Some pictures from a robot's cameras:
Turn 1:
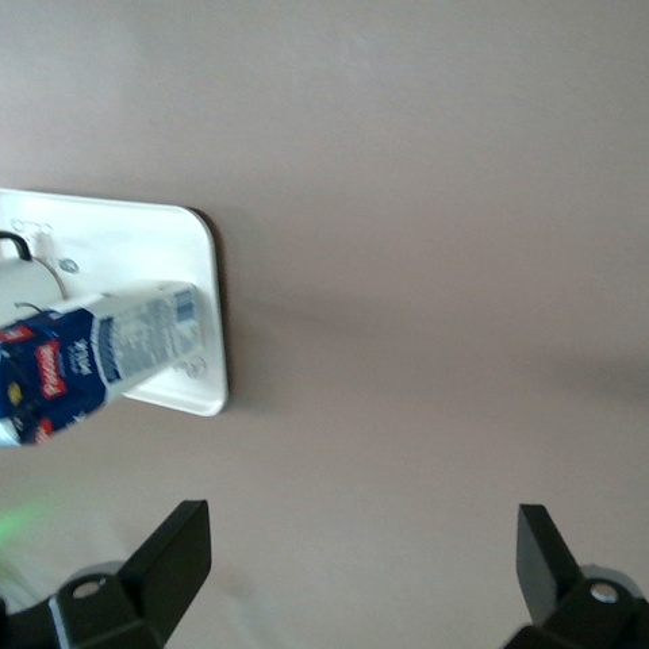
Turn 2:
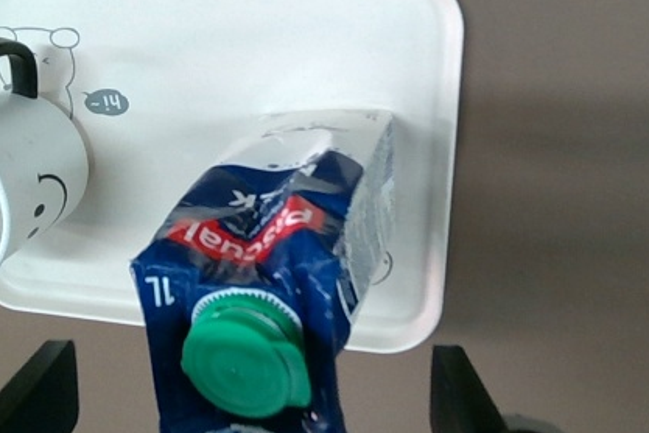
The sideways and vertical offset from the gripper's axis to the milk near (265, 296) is 2 millimeters to the right and 23 millimeters up.
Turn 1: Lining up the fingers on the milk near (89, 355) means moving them 242 millimeters to the left and 7 millimeters up.
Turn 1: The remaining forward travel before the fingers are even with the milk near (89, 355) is 263 millimeters.
